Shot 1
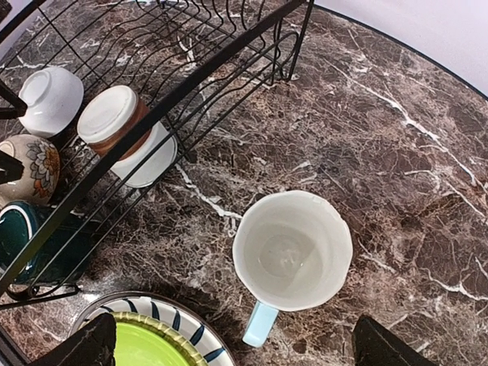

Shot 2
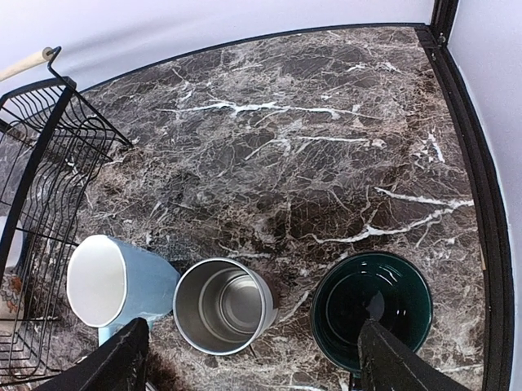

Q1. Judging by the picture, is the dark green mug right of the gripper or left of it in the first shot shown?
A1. left

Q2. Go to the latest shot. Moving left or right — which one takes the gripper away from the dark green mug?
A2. left

